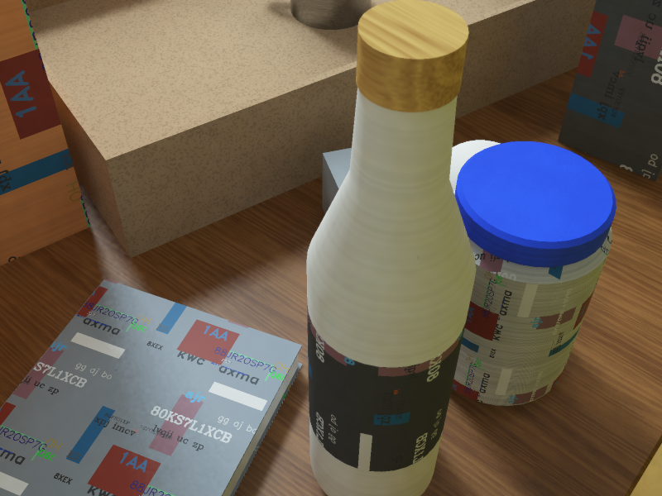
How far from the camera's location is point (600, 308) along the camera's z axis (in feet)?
1.473

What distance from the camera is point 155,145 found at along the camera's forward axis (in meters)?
0.430

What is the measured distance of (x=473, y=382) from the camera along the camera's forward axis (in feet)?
1.280

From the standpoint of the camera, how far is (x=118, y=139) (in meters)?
0.543

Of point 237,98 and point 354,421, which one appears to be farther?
point 237,98

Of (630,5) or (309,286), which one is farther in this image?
(630,5)

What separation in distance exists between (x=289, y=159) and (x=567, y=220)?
0.696 feet

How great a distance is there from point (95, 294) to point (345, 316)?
20.8 cm

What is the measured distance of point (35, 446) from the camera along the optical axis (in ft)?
1.204

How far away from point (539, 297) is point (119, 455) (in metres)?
0.200

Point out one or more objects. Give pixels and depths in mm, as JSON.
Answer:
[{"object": "bottle", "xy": [390, 264], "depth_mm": 254}]

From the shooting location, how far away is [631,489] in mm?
375

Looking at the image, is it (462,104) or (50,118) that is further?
(462,104)

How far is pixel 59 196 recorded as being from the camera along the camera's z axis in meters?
0.460

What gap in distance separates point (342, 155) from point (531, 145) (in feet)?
0.451

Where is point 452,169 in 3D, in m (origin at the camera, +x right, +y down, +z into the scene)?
(0.066, -0.043, 0.438)

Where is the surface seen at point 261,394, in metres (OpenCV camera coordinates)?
(-0.034, 0.071, 0.387)

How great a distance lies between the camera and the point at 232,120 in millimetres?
449
